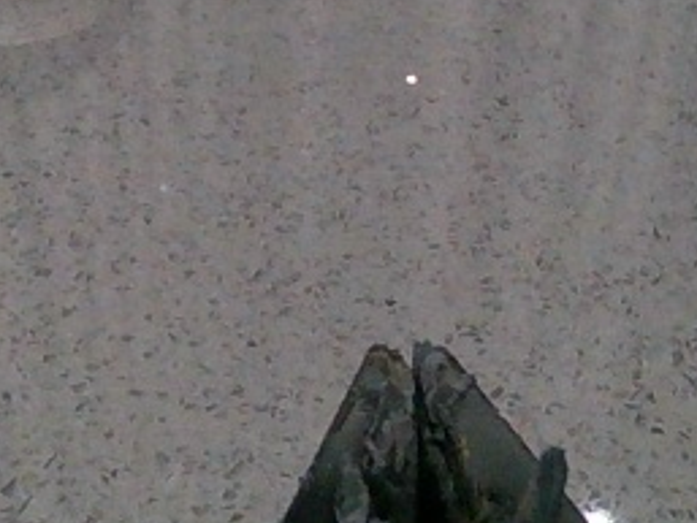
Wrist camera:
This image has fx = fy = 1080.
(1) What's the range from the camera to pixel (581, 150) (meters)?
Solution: 0.308 meters.
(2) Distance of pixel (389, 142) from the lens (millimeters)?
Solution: 307 millimeters.
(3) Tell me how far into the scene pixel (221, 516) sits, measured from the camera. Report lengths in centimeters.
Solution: 20.2 centimeters.
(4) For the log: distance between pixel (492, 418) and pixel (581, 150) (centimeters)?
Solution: 22.9 centimeters.
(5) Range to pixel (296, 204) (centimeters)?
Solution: 28.1 centimeters.
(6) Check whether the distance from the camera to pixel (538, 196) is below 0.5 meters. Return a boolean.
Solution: True
